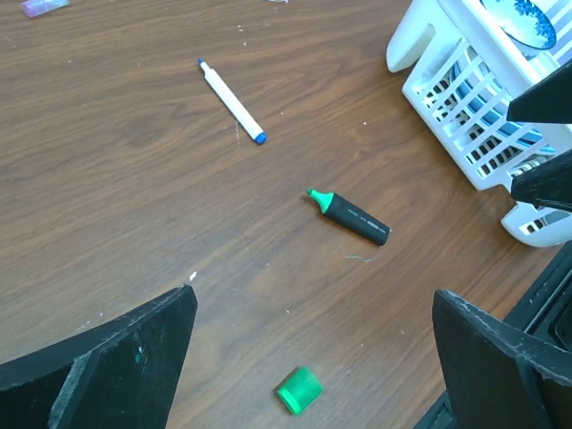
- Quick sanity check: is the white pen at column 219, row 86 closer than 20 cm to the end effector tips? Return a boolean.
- False
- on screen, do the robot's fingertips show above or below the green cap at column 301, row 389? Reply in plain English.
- In the camera image, the robot's fingertips are above the green cap at column 301, row 389.
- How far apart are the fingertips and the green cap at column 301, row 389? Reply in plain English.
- That's about 21.6 cm.
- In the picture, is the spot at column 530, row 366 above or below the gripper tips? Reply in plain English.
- The spot at column 530, row 366 appears below the gripper tips in the picture.
